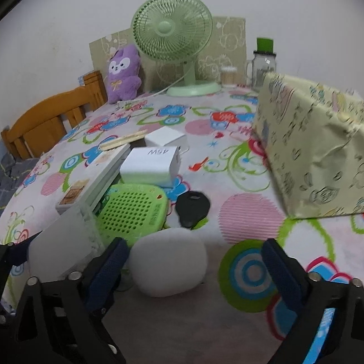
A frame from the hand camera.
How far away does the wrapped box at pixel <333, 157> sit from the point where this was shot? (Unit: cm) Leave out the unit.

7.3

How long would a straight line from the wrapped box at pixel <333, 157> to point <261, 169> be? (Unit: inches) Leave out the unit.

4.2

